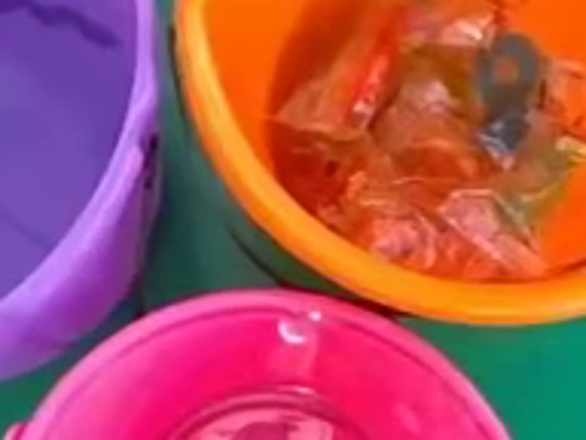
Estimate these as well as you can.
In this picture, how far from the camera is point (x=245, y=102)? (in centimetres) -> 30.8 cm
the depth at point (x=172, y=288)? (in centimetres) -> 39.3 cm
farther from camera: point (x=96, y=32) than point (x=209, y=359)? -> yes
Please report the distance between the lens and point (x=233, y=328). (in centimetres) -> 28.4 cm
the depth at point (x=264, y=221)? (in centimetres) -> 26.2 cm
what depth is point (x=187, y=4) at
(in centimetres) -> 26.8 cm
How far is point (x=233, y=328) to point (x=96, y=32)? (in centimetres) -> 14.4 cm
